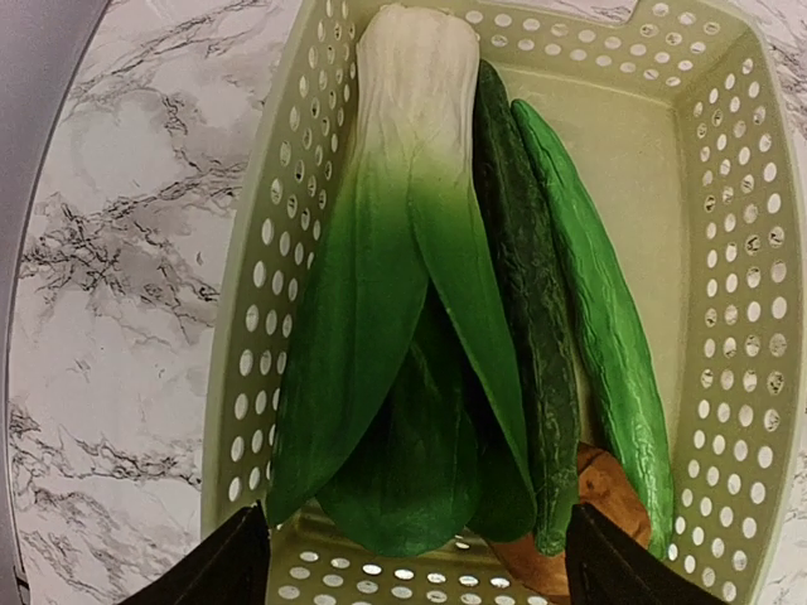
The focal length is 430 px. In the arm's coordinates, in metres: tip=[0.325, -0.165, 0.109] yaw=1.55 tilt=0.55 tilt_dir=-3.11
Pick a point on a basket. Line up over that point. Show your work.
Basket: pixel (662, 101)
Where the gripper would land: (419, 490)
Offset right in the picture: about 0.148 m
Offset up in the picture: about 0.188 m
Picture right, in the arm's axes = (cos(yaw), sin(yaw)) = (cos(1.55), sin(1.55)) = (0.021, 1.000)
Picture up, in the arm's axes = (-sin(yaw), cos(yaw)) = (-1.000, 0.021)
Move = offset right * picture right + offset up * picture up = 0.148 * (0.021, 1.000) + 0.188 * (-1.000, 0.021) = (-0.185, 0.152) m
Target = tip + move = (0.325, -0.165) + (-0.185, 0.152) = (0.140, -0.013) m
Length of the move = sqrt((-0.185)^2 + 0.152^2) = 0.239 m
Lined up before moving (within 0.02 m)? 0.239 >= 0.02, so no
